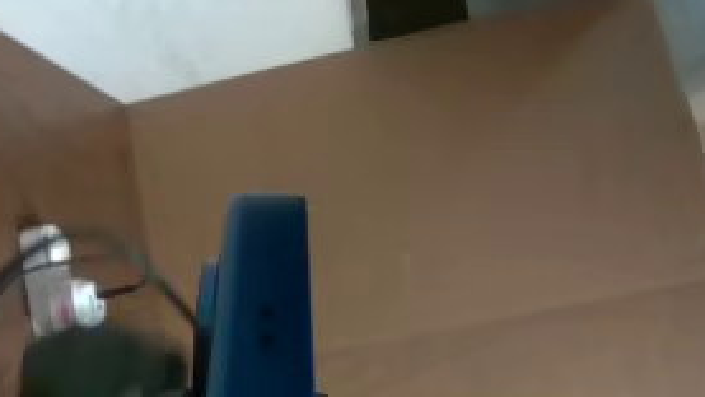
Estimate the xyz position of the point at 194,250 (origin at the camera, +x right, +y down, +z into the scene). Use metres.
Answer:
(-0.229, 0.074, 1.179)

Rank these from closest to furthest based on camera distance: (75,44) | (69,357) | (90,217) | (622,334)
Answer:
(69,357) → (75,44) → (90,217) → (622,334)

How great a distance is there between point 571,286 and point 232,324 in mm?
1081

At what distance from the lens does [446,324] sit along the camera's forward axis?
44.68 inches

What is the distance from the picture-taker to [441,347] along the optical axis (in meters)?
1.134

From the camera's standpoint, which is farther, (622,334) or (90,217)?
(622,334)

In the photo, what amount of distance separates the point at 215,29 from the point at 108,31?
126 mm

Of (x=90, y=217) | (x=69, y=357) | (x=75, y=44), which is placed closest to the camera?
(x=69, y=357)

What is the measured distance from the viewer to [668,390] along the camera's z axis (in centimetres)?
110.4

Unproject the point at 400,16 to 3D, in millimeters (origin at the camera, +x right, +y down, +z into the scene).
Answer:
(64, -256, 1162)

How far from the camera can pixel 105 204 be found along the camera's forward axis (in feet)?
3.406

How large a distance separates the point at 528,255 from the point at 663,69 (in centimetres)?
30.2

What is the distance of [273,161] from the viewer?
3.845ft

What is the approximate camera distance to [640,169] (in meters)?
1.119

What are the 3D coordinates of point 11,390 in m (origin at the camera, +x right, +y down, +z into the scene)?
(-0.296, 0.166, 0.696)

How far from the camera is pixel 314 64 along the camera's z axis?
117.3cm

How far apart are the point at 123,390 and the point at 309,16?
727 mm

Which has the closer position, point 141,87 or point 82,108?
point 82,108

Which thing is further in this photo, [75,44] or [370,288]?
[370,288]

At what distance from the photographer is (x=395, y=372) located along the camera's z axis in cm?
113.8

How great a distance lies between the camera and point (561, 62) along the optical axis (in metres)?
1.138

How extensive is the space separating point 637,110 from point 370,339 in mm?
463

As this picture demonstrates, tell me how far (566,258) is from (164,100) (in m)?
0.598
